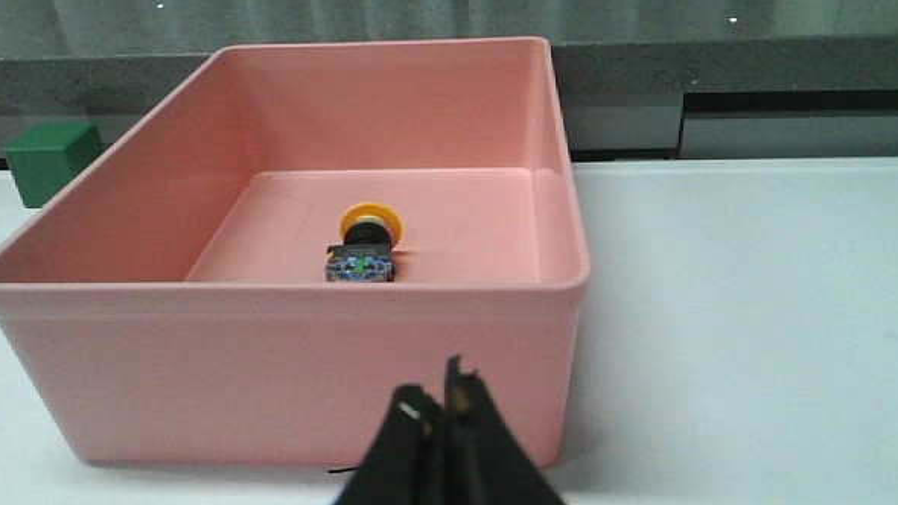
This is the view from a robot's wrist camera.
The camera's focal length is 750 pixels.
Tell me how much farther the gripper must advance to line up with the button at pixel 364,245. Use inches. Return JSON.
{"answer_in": 12.0}
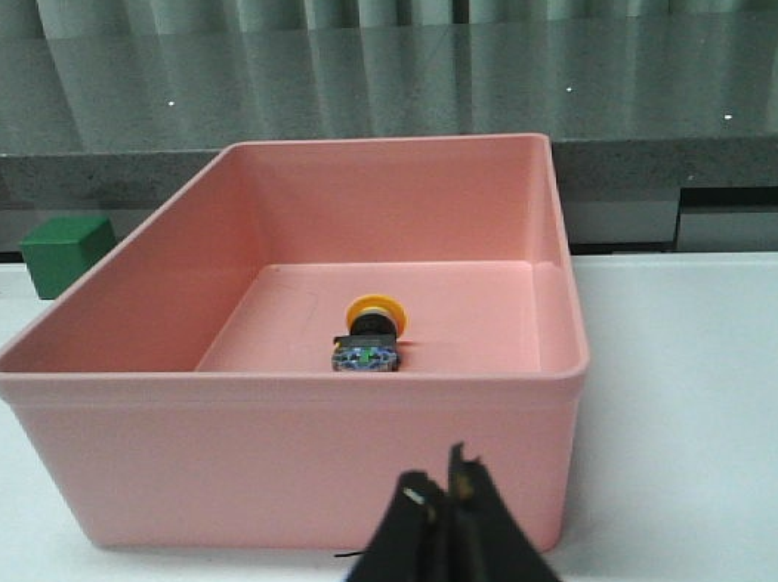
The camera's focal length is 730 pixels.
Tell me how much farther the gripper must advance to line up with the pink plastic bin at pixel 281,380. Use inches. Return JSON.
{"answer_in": 6.1}
